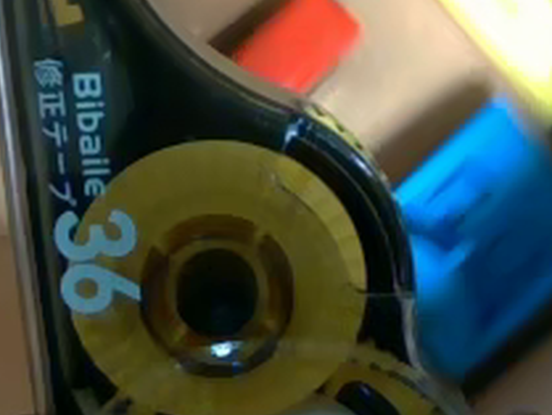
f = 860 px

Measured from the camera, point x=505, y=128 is 255 millimetres away.
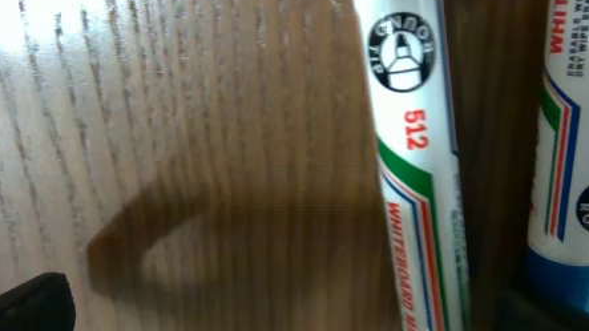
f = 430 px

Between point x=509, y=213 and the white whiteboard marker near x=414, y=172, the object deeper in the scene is point x=509, y=213.
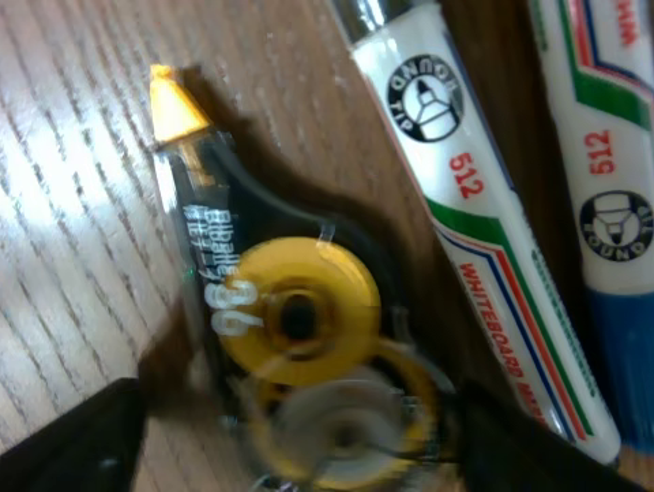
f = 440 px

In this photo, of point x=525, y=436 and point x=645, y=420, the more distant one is point x=645, y=420.
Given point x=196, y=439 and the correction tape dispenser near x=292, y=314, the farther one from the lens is point x=196, y=439.
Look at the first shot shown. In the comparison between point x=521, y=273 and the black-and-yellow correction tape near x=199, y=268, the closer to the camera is the black-and-yellow correction tape near x=199, y=268.
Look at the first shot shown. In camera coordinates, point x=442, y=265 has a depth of 246 millimetres.
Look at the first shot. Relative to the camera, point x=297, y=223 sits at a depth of 80 millimetres.
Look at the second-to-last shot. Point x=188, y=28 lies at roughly 82 millimetres from the camera.
